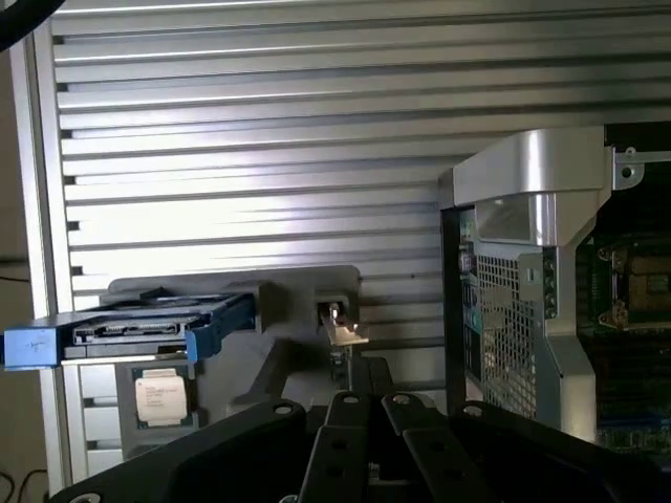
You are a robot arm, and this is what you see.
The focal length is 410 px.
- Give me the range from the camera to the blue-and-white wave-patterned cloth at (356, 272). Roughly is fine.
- There isn't a blue-and-white wave-patterned cloth in this view.
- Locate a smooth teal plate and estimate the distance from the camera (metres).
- This image doesn't seem to have a smooth teal plate in it.
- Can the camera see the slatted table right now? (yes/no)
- yes
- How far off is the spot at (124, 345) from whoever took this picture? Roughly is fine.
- 0.21 meters
